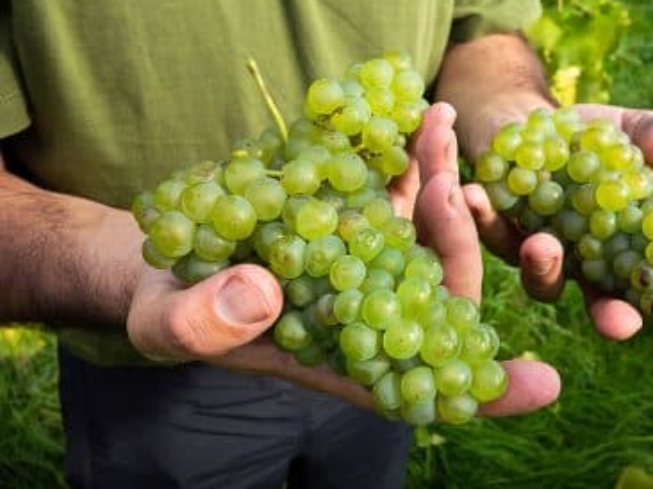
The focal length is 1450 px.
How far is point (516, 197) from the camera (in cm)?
72.2
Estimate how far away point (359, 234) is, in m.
0.60
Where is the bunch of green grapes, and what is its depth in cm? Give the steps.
Pixel: (336, 245)
Edges: (254, 70), (475, 413)
Apparent size = √((475 - 254)² + (413 - 70)²) = 408 px
Real size ≈ 17.0 cm
Distance = focal length · real size / apparent size = 1450 · 17.0 / 408 = 60.4 cm
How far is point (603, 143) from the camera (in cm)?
69.9
